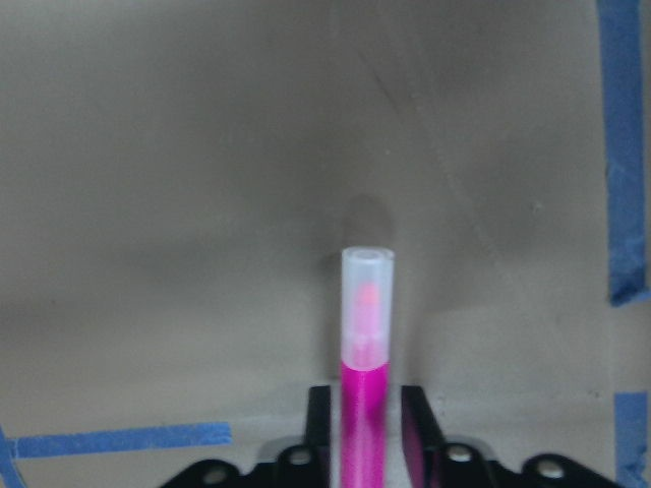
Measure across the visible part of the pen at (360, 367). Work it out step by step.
Actual size ≈ 1.5 cm
Opposite edges: (341, 367), (388, 367)
Size in the image = 388 - 341 = 47 px
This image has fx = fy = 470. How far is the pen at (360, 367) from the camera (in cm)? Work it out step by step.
Depth = focal length · actual size / size in the image = 470 · 1.5 / 47 = 15.0 cm
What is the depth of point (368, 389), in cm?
15.3
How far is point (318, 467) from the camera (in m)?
0.109
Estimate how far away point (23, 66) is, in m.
0.148
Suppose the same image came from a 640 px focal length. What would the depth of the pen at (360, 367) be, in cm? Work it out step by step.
Depth = focal length · actual size / size in the image = 640 · 1.5 / 47 = 20.4 cm
